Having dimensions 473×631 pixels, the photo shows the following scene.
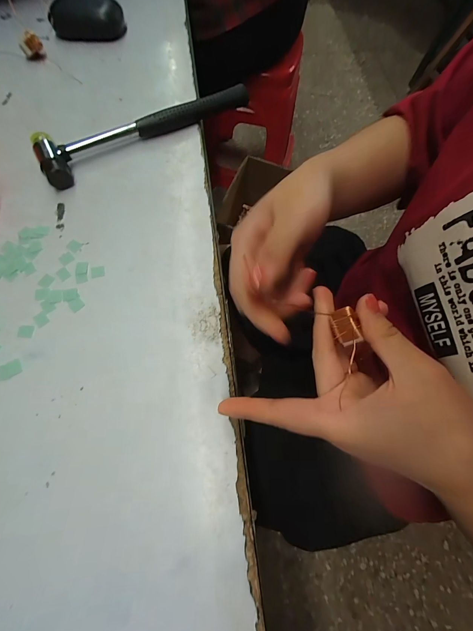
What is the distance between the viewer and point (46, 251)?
247 millimetres

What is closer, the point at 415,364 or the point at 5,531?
the point at 415,364

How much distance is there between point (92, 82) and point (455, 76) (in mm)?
384

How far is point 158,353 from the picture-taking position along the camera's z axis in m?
0.22

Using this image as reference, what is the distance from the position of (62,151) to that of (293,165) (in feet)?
3.72

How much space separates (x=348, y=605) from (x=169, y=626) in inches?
34.64

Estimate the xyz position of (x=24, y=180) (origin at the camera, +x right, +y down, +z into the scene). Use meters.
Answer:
(-0.221, -0.140, 0.273)

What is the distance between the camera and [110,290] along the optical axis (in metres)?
0.24

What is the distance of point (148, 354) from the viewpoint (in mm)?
218

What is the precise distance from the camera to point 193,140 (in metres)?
0.30

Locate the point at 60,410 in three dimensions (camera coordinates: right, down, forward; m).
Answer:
(-0.136, 0.074, 0.204)

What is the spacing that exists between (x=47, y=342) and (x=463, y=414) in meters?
0.29

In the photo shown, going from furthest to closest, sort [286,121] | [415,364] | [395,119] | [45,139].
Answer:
[286,121] → [395,119] → [45,139] → [415,364]

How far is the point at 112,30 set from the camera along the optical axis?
13.79 inches

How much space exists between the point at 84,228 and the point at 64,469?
0.682 feet

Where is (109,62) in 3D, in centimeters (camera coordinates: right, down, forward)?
(-16.0, -31.8, 33.1)

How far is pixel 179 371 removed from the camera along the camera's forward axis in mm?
217

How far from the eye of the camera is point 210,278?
0.24 m

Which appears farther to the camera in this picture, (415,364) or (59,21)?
(59,21)

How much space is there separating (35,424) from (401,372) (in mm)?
256

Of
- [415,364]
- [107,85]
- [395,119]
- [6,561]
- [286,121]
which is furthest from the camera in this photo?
[286,121]

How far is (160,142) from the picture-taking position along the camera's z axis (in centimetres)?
29.3

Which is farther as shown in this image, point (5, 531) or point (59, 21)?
point (59, 21)
